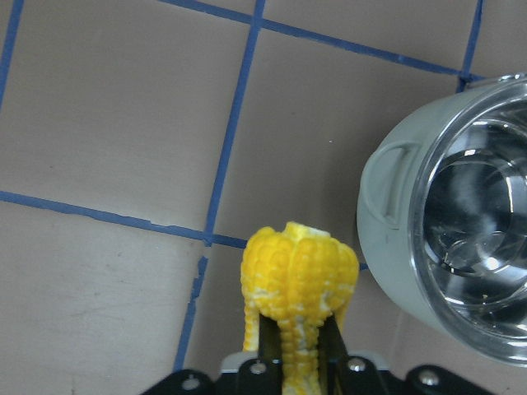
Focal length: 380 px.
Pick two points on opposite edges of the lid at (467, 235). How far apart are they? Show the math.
Actual size ≈ 19.0 cm
Edge pixels: (467, 107), (467, 343)
Size in pixels = 343 - 107 = 236 px
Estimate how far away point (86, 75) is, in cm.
39.5
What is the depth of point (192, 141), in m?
0.408
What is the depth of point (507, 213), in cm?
40.2
